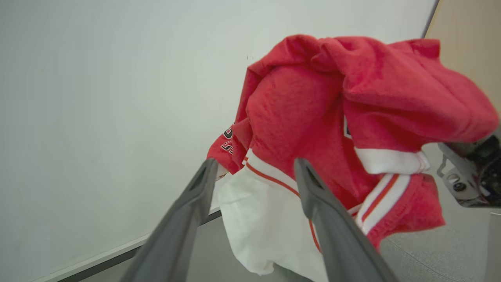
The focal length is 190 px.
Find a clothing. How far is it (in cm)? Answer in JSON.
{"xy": [305, 114], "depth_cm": 13.6}
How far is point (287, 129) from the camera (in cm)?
14.1
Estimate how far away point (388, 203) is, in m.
0.118
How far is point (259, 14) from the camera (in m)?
0.507
